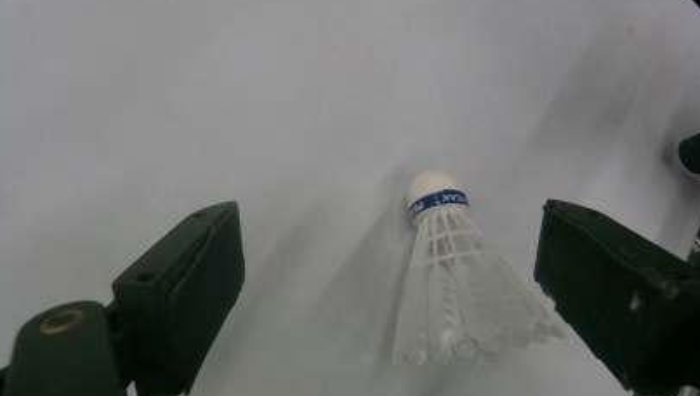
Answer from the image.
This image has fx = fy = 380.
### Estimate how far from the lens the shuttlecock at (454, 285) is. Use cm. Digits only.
12.9

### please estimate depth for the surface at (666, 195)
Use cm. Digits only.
23.2

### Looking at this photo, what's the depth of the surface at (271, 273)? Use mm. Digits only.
155

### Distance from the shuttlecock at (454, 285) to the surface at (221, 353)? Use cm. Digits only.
9.0

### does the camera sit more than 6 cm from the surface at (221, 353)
yes

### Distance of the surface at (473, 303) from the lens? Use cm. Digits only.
12.1

